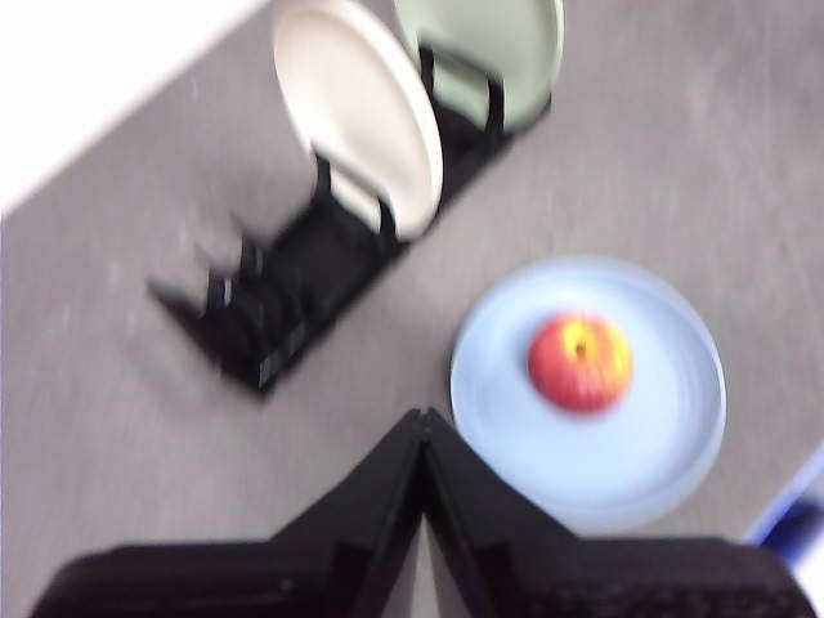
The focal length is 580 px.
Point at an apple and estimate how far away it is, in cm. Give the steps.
Pixel: (580, 353)
Endpoints: (535, 340), (627, 386)
Apparent size = √((627 − 535)² + (386 − 340)²) = 103 px
Actual size ≈ 7.9 cm
Depth = focal length × actual size / apparent size = 580 × 7.9 / 103 = 44.5 cm
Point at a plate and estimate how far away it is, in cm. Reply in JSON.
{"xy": [605, 473], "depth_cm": 44.1}
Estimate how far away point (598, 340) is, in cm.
46.1
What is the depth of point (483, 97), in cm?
57.6
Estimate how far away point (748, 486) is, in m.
0.417
